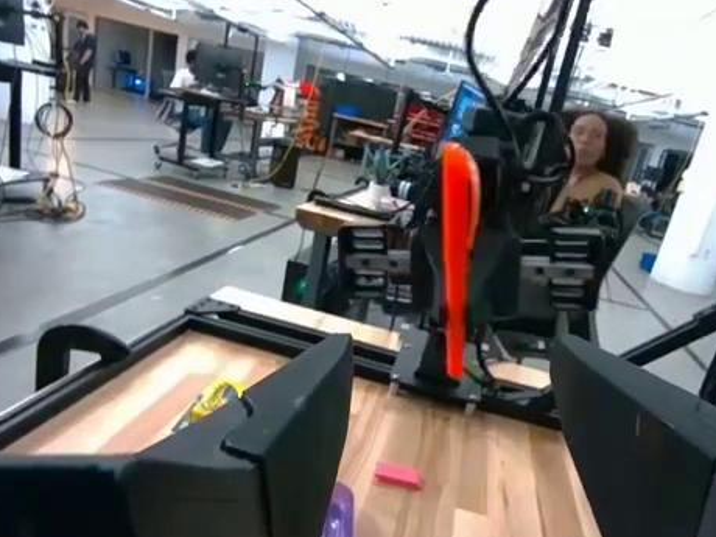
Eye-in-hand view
Operator: Checking: how far is the spot at pixel (55, 173) from my camera right now?
Robot: approx. 3.95 m
Operator: Is the distance from the camera to the spot at pixel (702, 52) smaller than the distance from the camera to the spot at pixel (176, 44)?
Robot: yes
Operator: Please give distance of the spot at pixel (701, 204) from the spot at pixel (256, 77).
Robot: approx. 4.62 m
Operator: What's the straight distance from the spot at pixel (702, 52) over to the spot at pixel (312, 299)?
Robot: approx. 4.54 m
Operator: For this image, determine the depth of the spot at pixel (556, 430).
Robot: approx. 0.67 m
